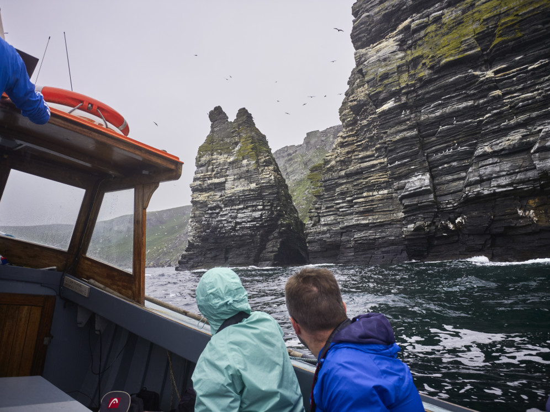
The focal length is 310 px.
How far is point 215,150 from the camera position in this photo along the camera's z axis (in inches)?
1888

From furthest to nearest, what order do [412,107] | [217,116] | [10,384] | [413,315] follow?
[217,116]
[412,107]
[413,315]
[10,384]

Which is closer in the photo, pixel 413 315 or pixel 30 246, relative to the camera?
pixel 30 246

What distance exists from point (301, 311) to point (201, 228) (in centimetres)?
4316

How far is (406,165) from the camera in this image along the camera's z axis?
24086mm

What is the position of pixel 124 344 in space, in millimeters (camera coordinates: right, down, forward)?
(-1451, 1341, 3018)

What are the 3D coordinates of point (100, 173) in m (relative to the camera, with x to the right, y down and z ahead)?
(-1.97, -0.37, 3.52)

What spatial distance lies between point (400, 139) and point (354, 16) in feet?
52.9

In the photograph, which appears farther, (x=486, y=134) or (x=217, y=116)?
(x=217, y=116)

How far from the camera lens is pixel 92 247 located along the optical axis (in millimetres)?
3533

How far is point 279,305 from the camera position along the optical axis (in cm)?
839

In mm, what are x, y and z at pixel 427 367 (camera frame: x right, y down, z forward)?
(1873, 1994, 3875)

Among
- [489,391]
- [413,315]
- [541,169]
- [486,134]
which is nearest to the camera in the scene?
[489,391]

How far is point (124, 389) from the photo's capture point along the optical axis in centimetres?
284

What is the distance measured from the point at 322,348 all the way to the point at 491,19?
26.7 metres

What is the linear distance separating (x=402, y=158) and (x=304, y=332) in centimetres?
2545

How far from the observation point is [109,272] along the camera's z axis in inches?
132

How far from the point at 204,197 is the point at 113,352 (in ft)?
139

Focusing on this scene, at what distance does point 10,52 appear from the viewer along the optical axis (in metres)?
1.39

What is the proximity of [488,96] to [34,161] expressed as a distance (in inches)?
939

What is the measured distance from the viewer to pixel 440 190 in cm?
2184

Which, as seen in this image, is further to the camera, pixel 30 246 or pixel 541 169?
pixel 541 169

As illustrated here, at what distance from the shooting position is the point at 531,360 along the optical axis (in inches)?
148
